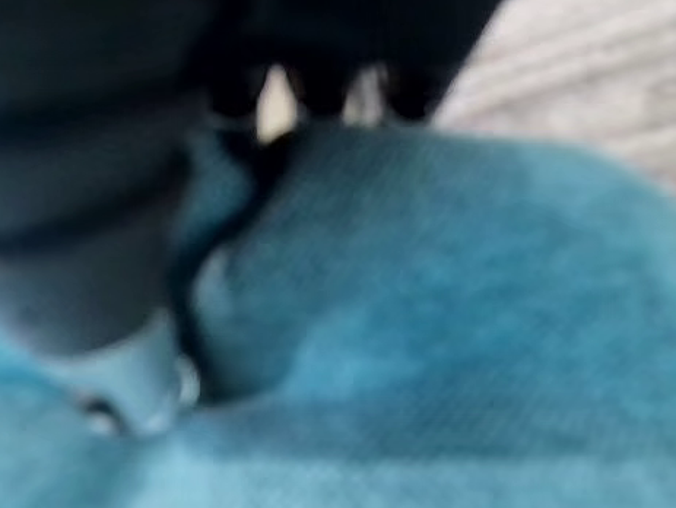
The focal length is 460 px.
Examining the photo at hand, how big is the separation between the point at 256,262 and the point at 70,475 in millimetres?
67

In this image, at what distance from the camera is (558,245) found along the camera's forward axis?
0.10m

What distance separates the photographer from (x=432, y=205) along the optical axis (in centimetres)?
9.7

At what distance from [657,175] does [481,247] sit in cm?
25.0

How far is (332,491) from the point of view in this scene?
0.300 ft

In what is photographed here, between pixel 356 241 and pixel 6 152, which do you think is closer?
pixel 6 152

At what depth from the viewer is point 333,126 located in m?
0.10

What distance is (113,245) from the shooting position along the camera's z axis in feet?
0.20

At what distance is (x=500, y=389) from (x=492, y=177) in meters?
0.04

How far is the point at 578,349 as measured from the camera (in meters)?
0.10

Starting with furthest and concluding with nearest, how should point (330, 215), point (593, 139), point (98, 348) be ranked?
1. point (593, 139)
2. point (330, 215)
3. point (98, 348)

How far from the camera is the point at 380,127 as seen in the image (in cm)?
10.0

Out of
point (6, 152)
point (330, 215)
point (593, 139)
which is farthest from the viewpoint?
point (593, 139)

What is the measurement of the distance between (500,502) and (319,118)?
0.09 m

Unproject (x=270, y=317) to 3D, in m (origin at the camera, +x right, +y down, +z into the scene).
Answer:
(-0.014, 0.014, 0.097)

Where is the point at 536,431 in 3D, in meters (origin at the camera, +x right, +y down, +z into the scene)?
(0.039, 0.035, 0.094)

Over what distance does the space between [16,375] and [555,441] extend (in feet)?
0.37

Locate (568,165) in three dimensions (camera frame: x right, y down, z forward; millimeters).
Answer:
(47, -18, 103)

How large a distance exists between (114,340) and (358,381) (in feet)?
0.17

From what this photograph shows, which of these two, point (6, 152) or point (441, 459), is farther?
point (441, 459)

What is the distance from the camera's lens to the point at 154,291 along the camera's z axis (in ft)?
0.24

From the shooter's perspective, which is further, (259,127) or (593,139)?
(593,139)

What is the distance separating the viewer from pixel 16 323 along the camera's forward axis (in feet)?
0.21
